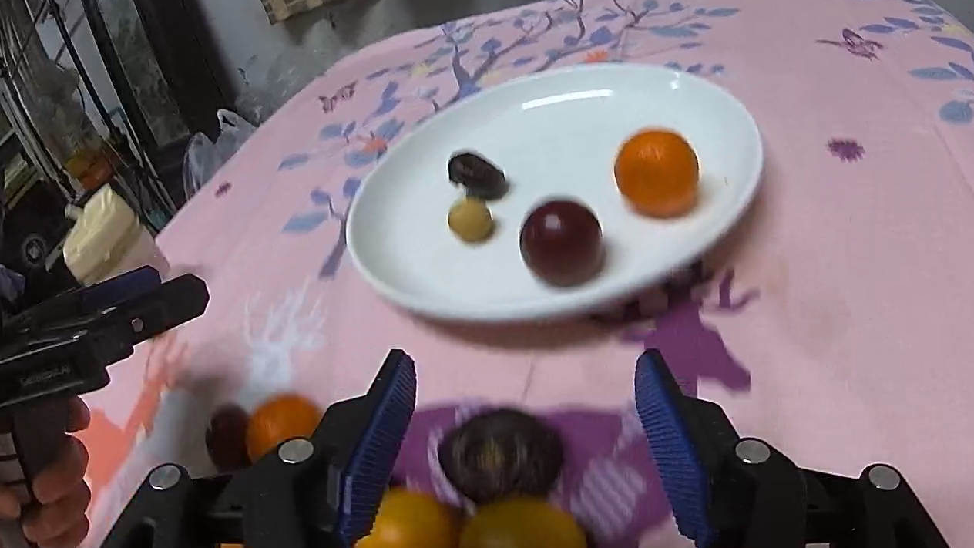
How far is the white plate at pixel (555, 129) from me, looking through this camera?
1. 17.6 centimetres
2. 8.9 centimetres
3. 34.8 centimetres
3
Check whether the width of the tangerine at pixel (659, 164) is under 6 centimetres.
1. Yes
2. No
1
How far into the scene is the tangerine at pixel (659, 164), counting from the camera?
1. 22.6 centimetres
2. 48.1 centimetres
1
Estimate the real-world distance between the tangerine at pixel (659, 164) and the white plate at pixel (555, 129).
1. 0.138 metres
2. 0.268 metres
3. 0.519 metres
1
